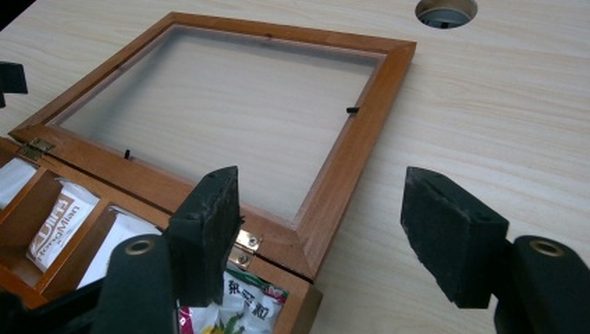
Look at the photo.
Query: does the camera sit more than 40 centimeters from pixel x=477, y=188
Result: no
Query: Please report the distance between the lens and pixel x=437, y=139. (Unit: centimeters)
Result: 20.8 centimeters
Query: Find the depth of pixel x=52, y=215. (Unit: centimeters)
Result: 19.8 centimeters
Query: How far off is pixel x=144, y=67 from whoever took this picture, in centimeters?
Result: 31.0 centimeters
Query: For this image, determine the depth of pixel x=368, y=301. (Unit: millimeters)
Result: 171 millimeters
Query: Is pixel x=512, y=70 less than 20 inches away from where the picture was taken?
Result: yes
